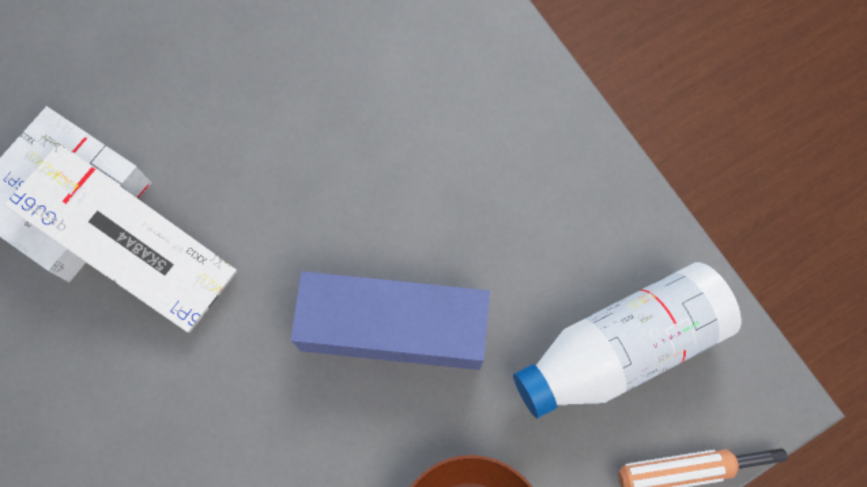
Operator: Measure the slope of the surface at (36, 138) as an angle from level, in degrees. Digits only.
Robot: 0
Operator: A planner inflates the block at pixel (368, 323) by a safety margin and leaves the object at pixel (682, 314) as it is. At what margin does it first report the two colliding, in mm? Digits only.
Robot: 19
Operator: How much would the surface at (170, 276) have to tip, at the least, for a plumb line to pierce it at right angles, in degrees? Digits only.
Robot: 17
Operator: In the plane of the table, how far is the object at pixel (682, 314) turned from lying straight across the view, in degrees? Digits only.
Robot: 27
